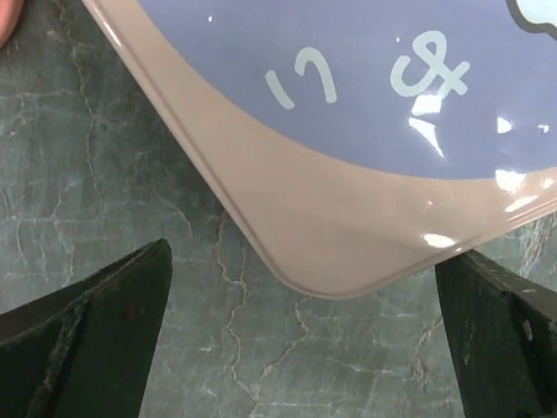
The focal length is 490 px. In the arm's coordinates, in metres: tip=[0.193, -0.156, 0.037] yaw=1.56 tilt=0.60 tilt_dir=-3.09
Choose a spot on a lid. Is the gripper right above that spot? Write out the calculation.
Lid: at (399, 41)
Spot straight below the gripper: (302, 250)
Error right in the picture ~ 0.023 m
Error up in the picture ~ 0.061 m
Picture right, in the arm's axes = (cos(yaw), sin(yaw)) = (cos(1.56), sin(1.56)) = (0.011, 1.000)
Picture up, in the arm's axes = (-sin(yaw), cos(yaw)) = (-1.000, 0.011)
Move = error right * picture right + error up * picture up = 0.023 * (0.011, 1.000) + 0.061 * (-1.000, 0.011) = (-0.061, 0.024) m
Target = tip + move = (0.193, -0.156) + (-0.061, 0.024) = (0.132, -0.132) m
Distance to move = sqrt((-0.061)**2 + 0.024**2) = 0.066 m
Lined up (within 0.02 m)? 0.066 >= 0.02, so no
